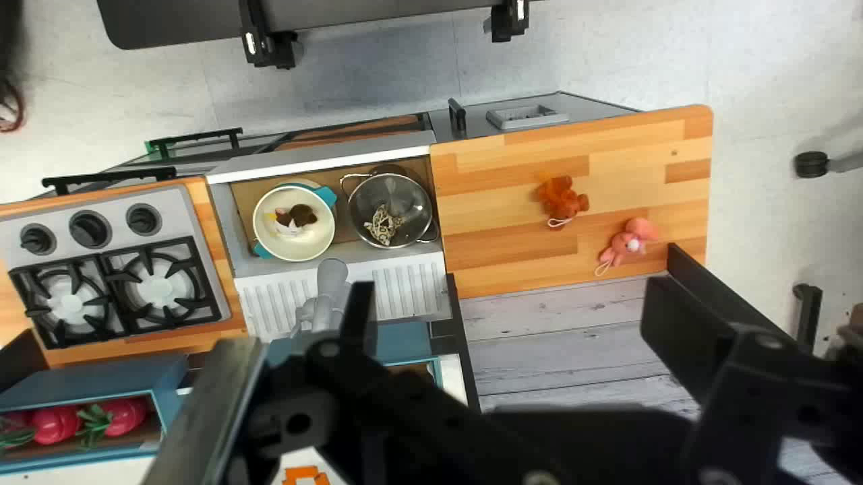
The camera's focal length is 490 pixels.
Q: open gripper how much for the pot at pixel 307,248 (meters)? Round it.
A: Probably around 0.12 m.
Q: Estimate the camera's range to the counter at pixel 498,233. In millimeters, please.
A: The counter at pixel 498,233 sits about 722 mm away.
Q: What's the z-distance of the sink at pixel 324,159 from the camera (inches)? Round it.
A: Roughly 28 in.
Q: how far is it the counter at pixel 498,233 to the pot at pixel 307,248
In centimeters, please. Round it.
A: It's about 30 cm.
